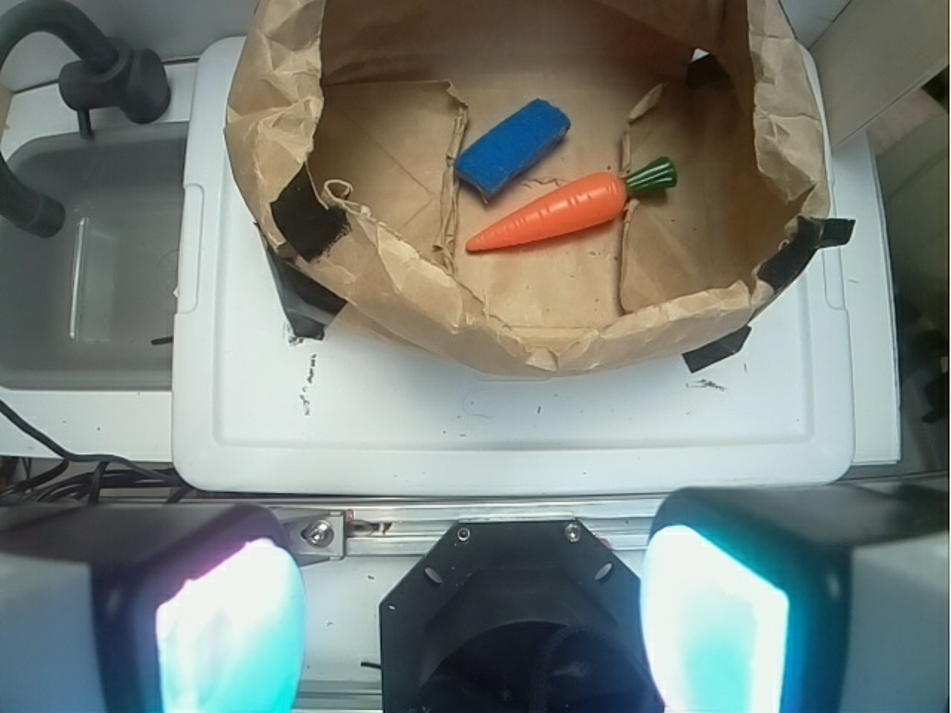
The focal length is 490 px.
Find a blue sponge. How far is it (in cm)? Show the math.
Position in the image: (516, 144)
Opposite edges: (496, 125), (529, 167)
Apparent span = √((529 − 496)² + (167 − 125)²) = 53 px
True span ≈ 3.1 cm
Distance from the camera = focal length × true span / apparent span = 490 × 3.1 / 53 = 28.7 cm
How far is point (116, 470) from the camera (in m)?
0.31
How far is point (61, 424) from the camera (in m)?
0.31
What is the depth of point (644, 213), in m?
0.29
